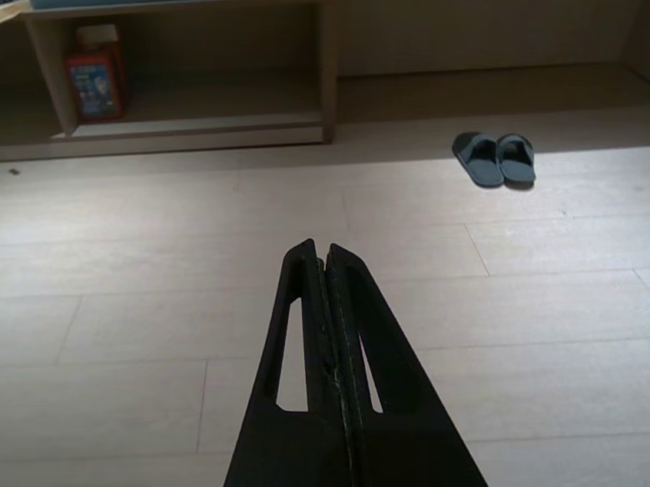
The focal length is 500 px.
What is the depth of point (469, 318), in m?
0.99
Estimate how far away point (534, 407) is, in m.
0.83
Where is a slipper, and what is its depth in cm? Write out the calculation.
Pixel: (475, 145)
Endpoints: (460, 163), (497, 156)
Span in pixels = √((497 − 460)² + (163 − 156)²) = 38 px
True span ≈ 10.4 cm
Depth = focal length × true span ÷ span in pixels = 500 × 10.4 ÷ 38 = 136.8 cm
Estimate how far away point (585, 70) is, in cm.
186.3
